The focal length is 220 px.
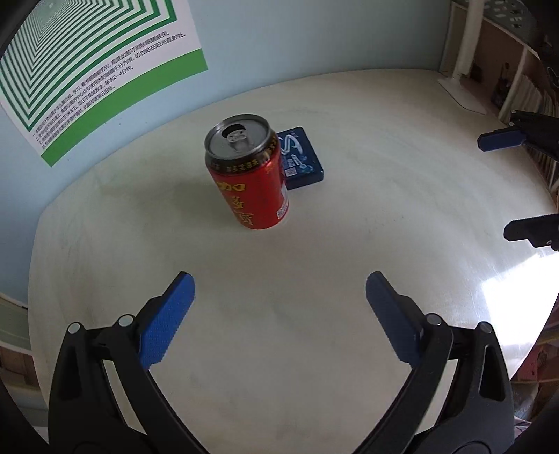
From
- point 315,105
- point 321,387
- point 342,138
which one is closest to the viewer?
point 321,387

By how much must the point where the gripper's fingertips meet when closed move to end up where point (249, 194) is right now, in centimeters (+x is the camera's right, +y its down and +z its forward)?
(-2.5, -5.5, 4.6)

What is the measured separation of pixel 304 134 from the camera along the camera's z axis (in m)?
0.28

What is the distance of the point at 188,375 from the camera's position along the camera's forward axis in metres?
0.17

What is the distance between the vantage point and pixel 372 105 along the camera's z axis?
336mm

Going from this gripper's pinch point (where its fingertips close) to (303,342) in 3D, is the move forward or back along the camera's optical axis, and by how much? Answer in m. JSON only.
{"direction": "forward", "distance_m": 0.049}

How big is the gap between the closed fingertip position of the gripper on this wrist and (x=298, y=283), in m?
0.09

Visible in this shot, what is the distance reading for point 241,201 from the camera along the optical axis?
186 millimetres

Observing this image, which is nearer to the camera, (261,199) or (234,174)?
(234,174)

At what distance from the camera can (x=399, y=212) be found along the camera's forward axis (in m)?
0.23

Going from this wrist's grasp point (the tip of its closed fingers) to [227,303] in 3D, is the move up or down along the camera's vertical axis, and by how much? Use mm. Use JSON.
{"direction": "down", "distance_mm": 53}

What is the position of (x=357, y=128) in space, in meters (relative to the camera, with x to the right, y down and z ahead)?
(0.123, -0.143, 0.306)

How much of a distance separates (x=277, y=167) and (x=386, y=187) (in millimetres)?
158

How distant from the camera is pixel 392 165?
265mm

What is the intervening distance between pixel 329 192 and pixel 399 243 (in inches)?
4.06

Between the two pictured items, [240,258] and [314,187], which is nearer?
[240,258]

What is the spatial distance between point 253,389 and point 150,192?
304 mm

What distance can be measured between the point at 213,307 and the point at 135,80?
431 millimetres

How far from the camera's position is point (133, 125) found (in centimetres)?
36.3

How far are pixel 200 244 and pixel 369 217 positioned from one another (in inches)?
7.83

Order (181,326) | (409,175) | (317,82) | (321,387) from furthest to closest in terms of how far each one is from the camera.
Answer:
(317,82) > (409,175) > (181,326) > (321,387)

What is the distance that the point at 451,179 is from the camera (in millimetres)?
244

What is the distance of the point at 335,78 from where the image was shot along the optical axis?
39.7cm

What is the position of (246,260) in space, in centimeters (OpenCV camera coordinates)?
(-3.6, 4.5, 22.6)

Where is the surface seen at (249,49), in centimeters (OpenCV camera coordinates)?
(-6.0, -33.4, 32.7)

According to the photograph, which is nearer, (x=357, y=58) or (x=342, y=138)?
(x=342, y=138)

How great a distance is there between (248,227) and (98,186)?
36.6 centimetres
